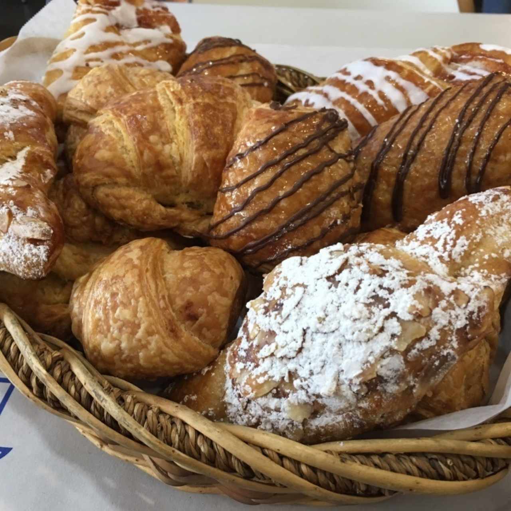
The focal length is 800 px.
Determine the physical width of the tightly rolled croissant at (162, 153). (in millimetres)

About 82 mm, judging by the image.

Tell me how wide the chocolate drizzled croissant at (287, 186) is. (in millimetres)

I'd estimate 79 mm.

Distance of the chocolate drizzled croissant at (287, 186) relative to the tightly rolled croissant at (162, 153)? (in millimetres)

About 74 mm.

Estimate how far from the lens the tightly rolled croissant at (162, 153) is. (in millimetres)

448 mm.

